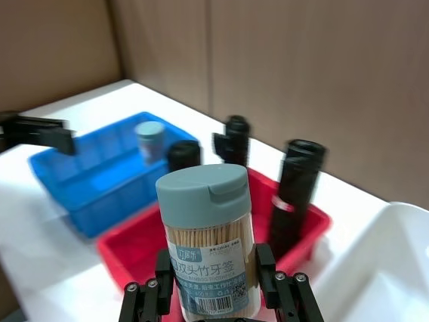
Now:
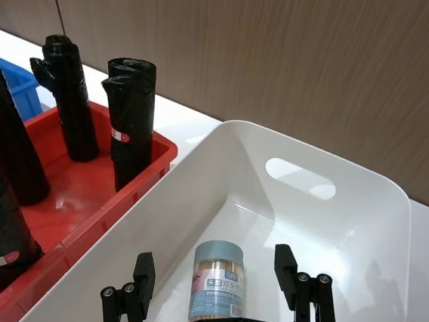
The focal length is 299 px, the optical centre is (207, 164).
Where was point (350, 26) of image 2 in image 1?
out of view
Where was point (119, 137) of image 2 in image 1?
[282, 207]
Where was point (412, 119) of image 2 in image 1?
out of view
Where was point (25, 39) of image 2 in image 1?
[174, 99]
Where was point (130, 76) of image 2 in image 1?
[306, 158]
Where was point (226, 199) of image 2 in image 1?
[374, 277]
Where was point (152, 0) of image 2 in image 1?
[302, 77]
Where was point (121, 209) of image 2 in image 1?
hidden
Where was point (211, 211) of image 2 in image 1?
[359, 286]
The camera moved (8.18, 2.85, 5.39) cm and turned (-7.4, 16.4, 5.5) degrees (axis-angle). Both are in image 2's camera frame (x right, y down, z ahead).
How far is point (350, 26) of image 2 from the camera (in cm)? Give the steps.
Same point in image 1: out of view, so can't triangulate
Depth ≈ 33.8 cm
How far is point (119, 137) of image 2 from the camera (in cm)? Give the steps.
Same point in image 1: (282, 207)
Lens distortion: small
Without the rotation = (282, 207) rotated by (7.4, -16.4, -5.5) degrees = (196, 164)
Shift in x = 196 - 119 = 77 px
Pixels from centre = 196 - 207 = -11 px
Depth = (focal length * move right - pixels from centre * move ahead) / shift = (299 * 8.18 - (-11) * 5.39) / 77 = (2445.82 - (-59.29)) / 77 = 2505.11 / 77 = 32.5 cm
